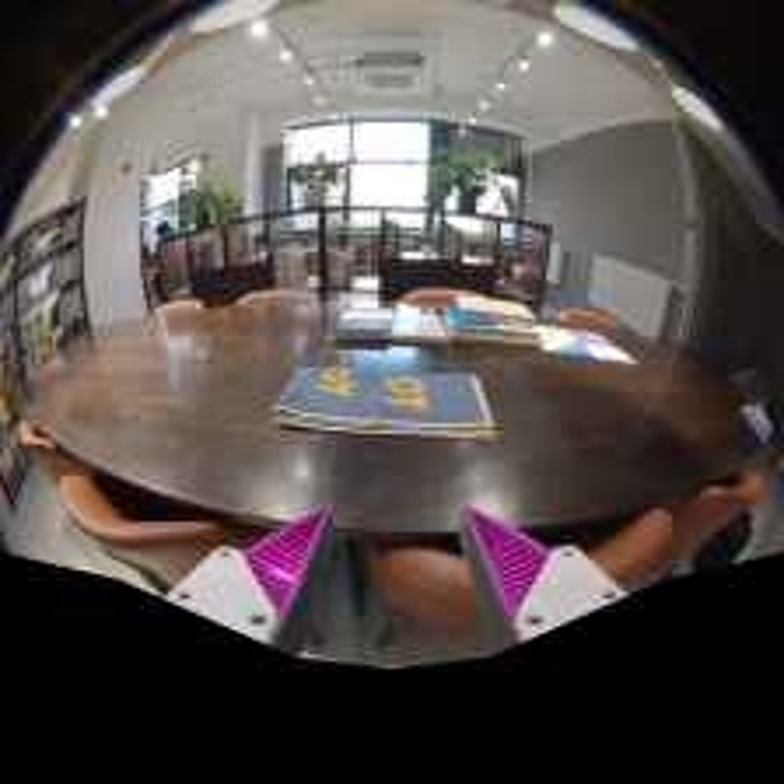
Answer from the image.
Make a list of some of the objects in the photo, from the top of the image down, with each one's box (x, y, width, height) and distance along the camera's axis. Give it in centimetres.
- green potted plant: [427, 147, 73, 67], 153.7 cm
- green potted plant: [290, 154, 56, 52], 172.6 cm
- green potted plant: [168, 172, 74, 59], 166.2 cm
- stacked book: [441, 224, 25, 38], 173.2 cm
- white radiator: [588, 256, 84, 84], 228.1 cm
- brown leather chair: [234, 287, 84, 21], 120.3 cm
- brown leather chair: [402, 287, 81, 17], 119.6 cm
- stacked book: [444, 298, 95, 48], 82.4 cm
- brown leather chair: [560, 308, 63, 21], 117.4 cm
- stacked book: [332, 308, 60, 32], 83.7 cm

